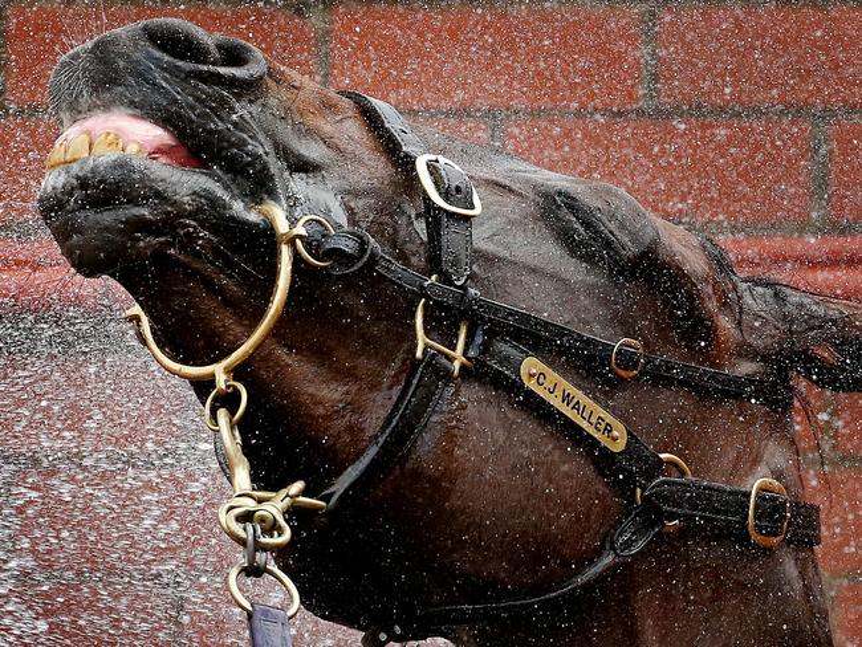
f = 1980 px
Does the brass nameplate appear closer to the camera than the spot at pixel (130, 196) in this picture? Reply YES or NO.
NO
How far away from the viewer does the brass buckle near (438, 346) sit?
1.47 metres or so.
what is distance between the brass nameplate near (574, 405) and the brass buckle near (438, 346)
Around 0.14 metres, point to point.
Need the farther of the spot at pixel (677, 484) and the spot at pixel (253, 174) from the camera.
I'd go with the spot at pixel (677, 484).
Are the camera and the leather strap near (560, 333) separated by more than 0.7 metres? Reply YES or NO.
YES
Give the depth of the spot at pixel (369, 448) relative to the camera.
1.45 metres from the camera.
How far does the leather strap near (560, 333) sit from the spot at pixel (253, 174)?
Around 0.30 metres, point to point.
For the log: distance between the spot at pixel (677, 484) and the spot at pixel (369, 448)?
About 0.30 metres apart.
